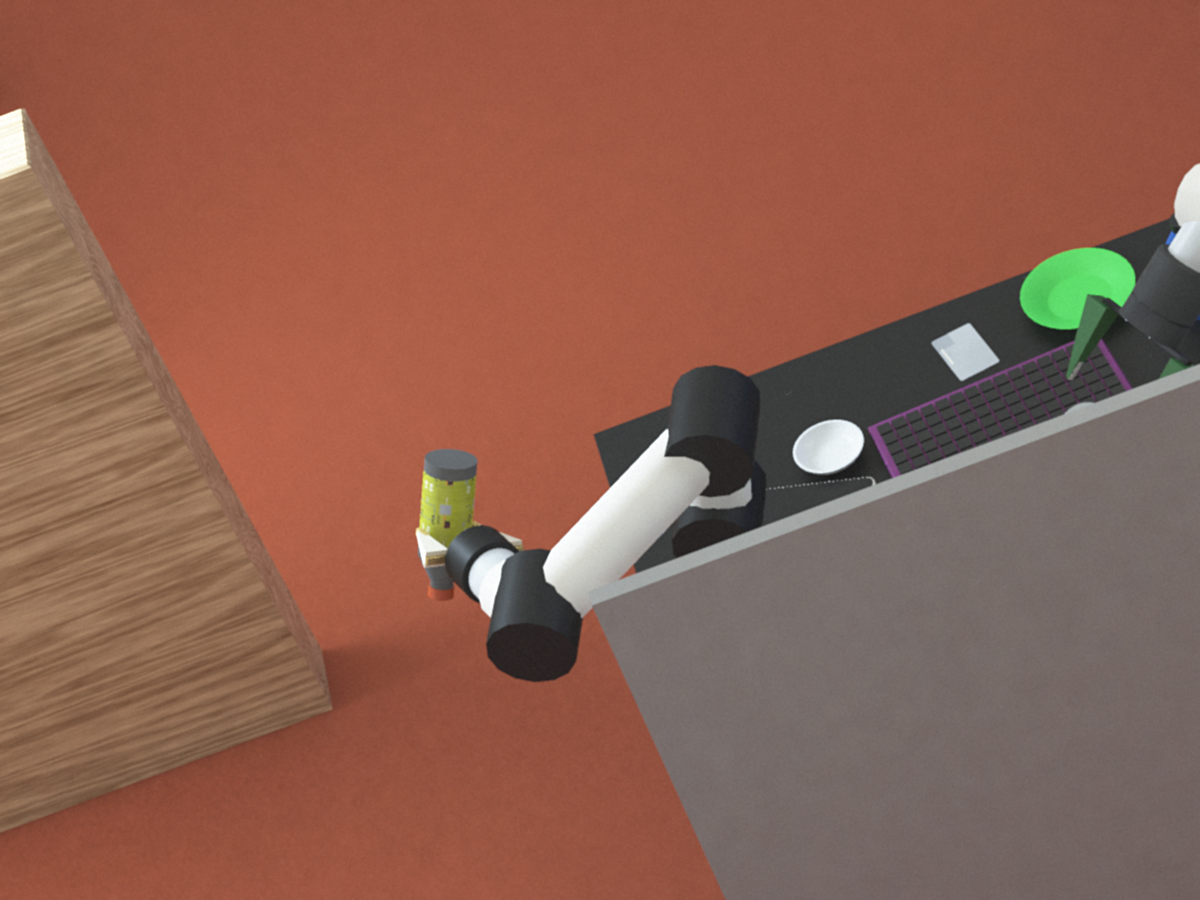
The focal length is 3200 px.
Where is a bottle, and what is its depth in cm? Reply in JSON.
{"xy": [446, 507], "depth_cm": 363.8}
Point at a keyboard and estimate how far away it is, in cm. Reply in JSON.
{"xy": [996, 408], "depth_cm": 381.9}
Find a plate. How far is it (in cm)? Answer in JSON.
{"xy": [1070, 284], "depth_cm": 394.9}
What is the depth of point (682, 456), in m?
3.47
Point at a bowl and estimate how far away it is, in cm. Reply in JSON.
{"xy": [828, 447], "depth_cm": 387.7}
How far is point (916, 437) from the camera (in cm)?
383.0
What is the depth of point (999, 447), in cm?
309.3
